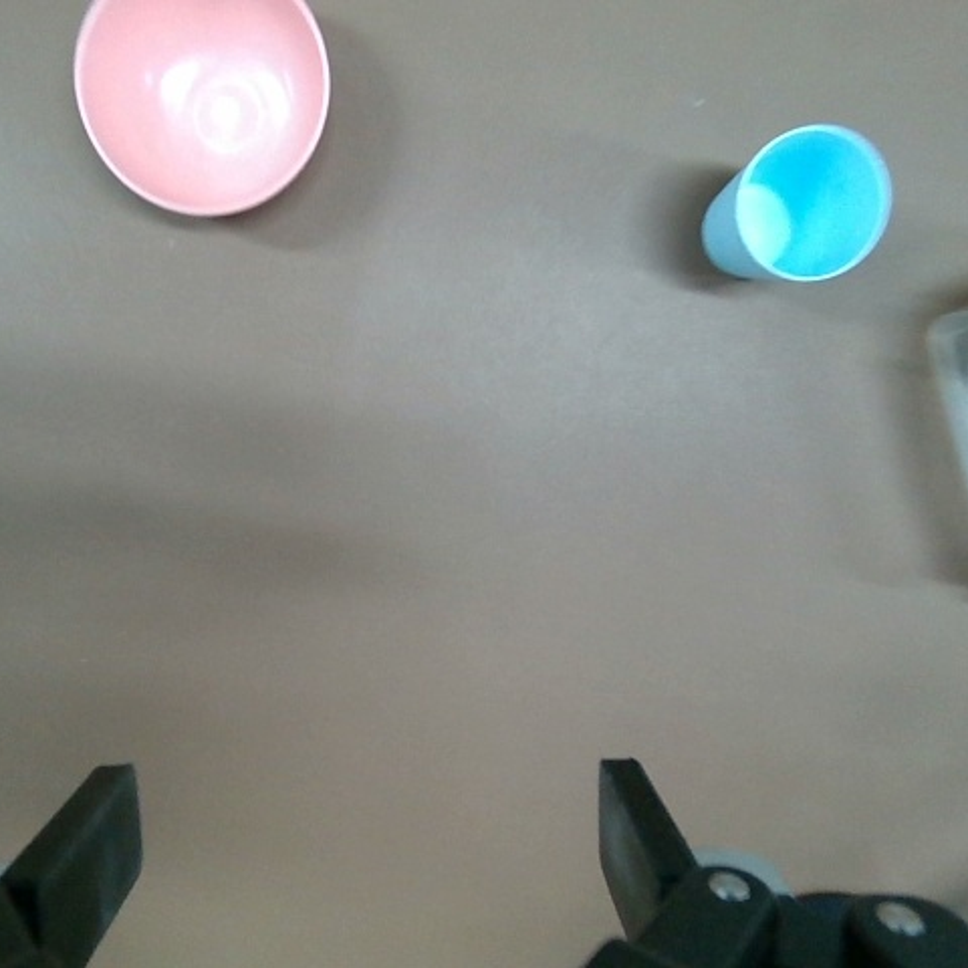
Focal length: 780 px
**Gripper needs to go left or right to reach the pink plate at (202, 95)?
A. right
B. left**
B.

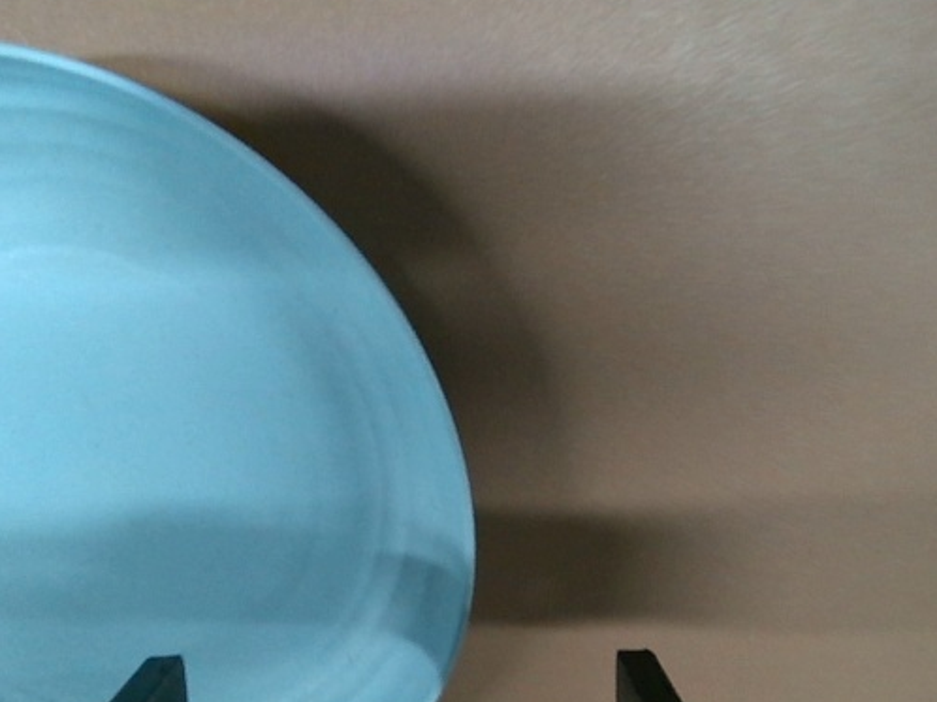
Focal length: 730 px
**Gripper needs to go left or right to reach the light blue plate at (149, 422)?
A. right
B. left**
B.

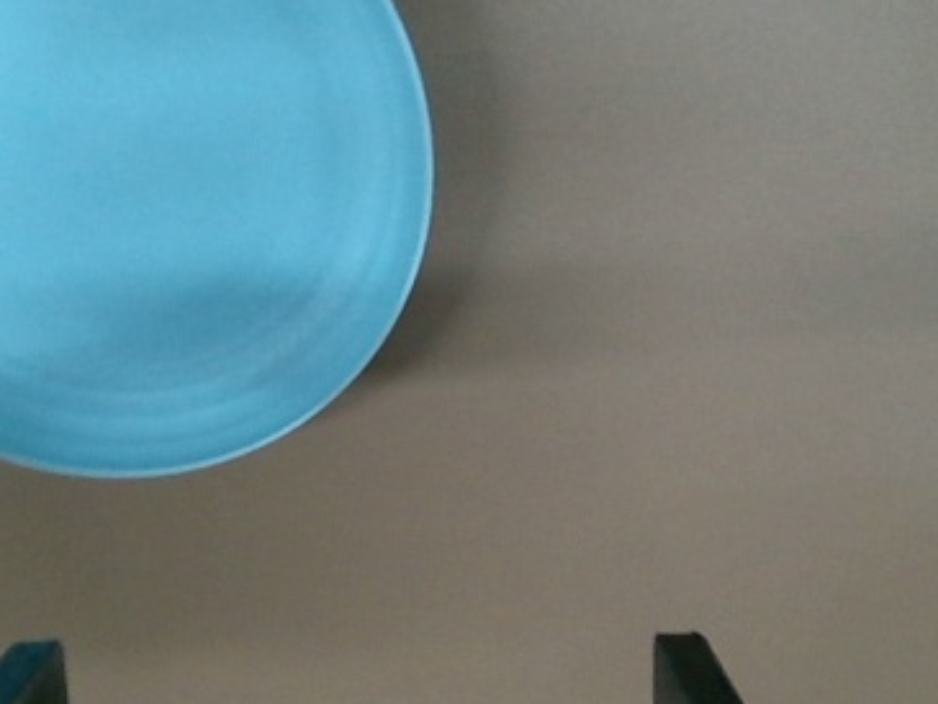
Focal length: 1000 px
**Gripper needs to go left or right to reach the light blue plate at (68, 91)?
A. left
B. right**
A.

